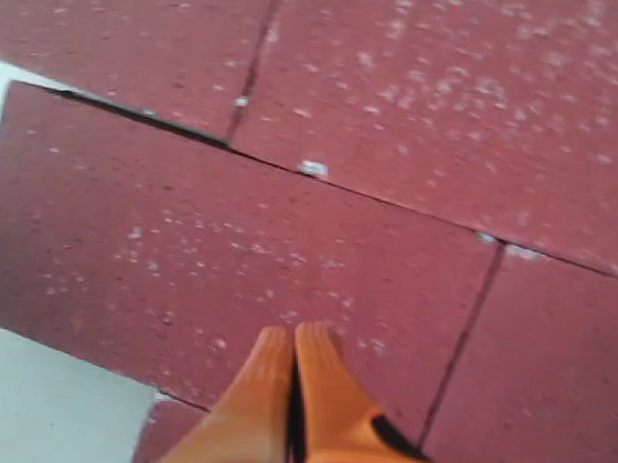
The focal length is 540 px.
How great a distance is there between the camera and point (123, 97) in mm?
242

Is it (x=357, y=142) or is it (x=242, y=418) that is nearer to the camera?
(x=242, y=418)

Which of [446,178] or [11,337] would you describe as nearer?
[446,178]

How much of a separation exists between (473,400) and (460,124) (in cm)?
11.5

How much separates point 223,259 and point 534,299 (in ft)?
0.434

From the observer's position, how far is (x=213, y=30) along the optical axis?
23.1 cm

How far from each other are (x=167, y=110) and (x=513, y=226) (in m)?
0.155

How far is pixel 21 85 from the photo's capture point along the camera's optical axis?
0.250 m

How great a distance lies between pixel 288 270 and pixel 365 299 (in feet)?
0.118

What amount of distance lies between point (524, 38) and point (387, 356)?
14.0 centimetres

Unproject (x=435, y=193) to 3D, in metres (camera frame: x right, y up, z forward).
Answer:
(0.052, 0.016, 0.224)

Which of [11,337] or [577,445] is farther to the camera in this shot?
[11,337]

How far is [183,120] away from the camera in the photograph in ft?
0.784

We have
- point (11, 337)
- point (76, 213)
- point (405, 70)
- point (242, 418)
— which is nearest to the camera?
point (242, 418)

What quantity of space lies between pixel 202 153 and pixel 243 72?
0.131 feet

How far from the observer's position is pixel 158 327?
0.836 ft

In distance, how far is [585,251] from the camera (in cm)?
21.7

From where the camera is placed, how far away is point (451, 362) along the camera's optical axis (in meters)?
0.232

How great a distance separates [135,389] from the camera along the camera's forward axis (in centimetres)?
31.5

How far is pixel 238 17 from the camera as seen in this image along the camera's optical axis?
22.9 cm

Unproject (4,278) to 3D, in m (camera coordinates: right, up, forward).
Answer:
(-0.146, -0.023, 0.262)

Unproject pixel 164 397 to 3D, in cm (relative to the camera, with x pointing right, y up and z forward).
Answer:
(-6.8, -7.9, 26.0)

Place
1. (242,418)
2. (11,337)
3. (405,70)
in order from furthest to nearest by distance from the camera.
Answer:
(11,337)
(405,70)
(242,418)
